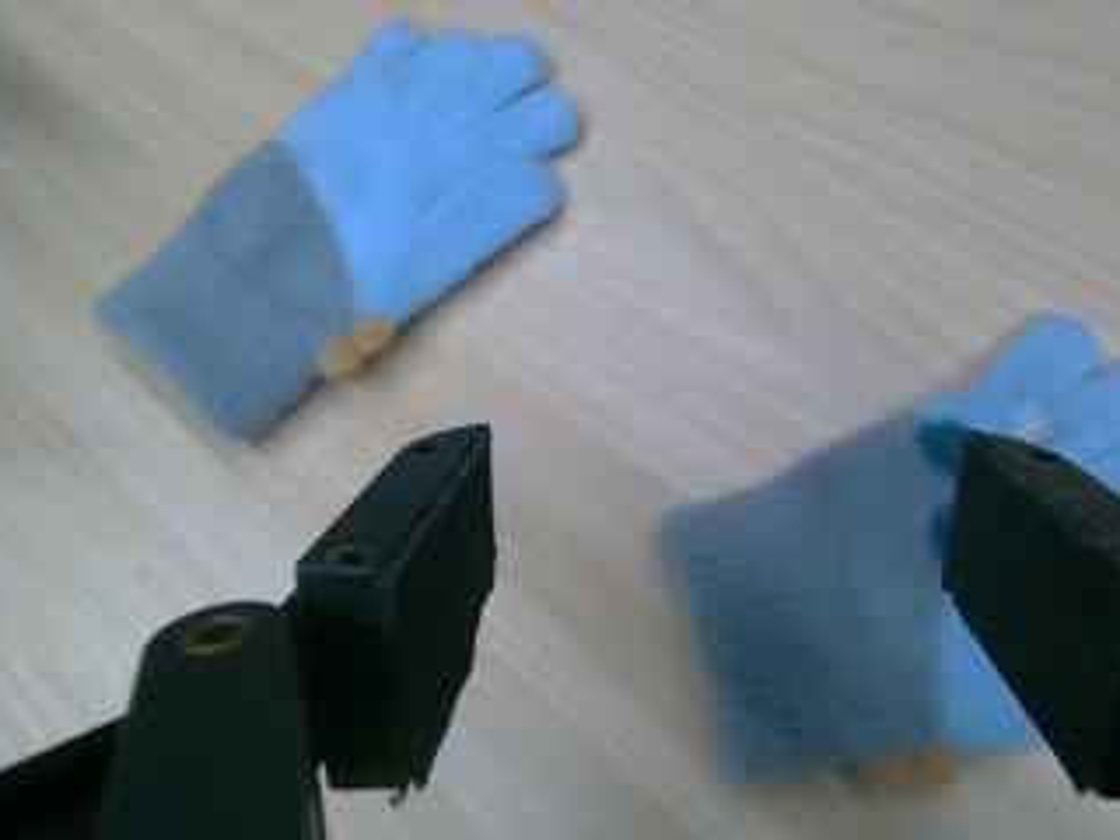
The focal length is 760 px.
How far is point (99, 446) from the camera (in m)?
0.191
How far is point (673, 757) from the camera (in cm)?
15.8
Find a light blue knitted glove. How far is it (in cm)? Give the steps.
Position in the image: (397, 183)
Edge pixels: (182, 388), (538, 51)
Size in pixels = sqrt((538 - 182)^2 + (388 - 51)^2) = 490 px
True size: about 13.3 cm
Depth = focal length * true size / size in pixels = 760 * 13.3 / 490 = 20.6 cm
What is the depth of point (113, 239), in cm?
21.5
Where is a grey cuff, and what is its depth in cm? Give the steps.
Position in the image: (232, 306)
Edge pixels: (173, 377), (324, 221)
Size in pixels = sqrt((324 - 173)^2 + (377 - 221)^2) = 217 px
True size: about 5.4 cm
Depth = focal length * true size / size in pixels = 760 * 5.4 / 217 = 18.9 cm
